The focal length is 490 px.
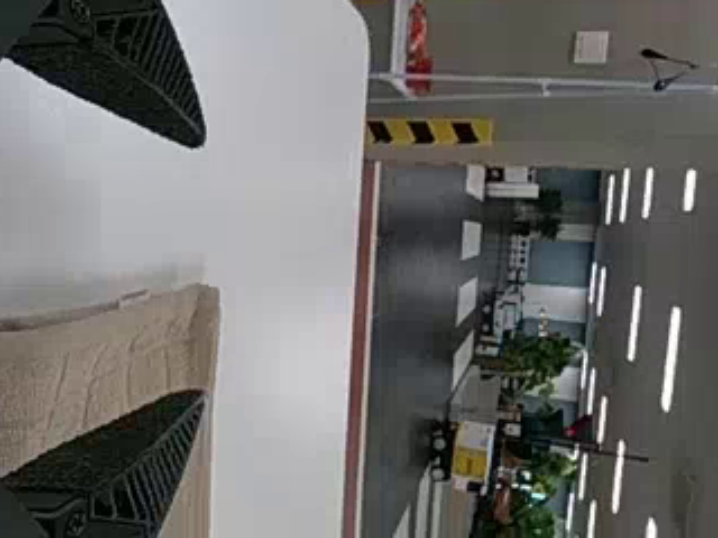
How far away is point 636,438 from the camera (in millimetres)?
7064

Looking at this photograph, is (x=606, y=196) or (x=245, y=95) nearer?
(x=245, y=95)

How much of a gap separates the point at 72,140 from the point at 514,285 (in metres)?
11.928

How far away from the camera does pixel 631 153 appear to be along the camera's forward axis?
6.776ft

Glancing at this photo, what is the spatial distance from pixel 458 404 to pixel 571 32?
5723 millimetres

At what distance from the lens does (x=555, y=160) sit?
2.366 m

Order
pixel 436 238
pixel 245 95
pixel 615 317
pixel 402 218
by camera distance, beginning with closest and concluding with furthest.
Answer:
pixel 245 95, pixel 402 218, pixel 436 238, pixel 615 317

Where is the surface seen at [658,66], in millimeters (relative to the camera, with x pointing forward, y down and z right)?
(1718, -762, 1121)

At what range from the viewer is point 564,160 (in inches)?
92.55

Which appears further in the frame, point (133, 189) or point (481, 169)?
point (481, 169)

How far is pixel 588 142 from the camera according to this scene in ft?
6.175

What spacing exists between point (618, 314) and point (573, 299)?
197.6cm

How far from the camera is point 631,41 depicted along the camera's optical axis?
5.745ft

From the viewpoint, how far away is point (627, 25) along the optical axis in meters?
1.756

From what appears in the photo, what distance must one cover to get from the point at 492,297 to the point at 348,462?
760.1 cm

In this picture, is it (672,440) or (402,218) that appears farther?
(672,440)

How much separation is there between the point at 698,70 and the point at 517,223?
10.545 metres

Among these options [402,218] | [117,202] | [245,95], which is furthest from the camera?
[402,218]

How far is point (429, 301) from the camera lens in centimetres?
510.8

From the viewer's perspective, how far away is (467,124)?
2.005 m

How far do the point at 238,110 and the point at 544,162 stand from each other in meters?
2.348

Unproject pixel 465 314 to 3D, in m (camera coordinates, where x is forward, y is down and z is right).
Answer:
(7.293, 0.698, 1.628)

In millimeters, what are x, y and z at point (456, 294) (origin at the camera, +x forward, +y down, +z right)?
(6546, 350, 1337)
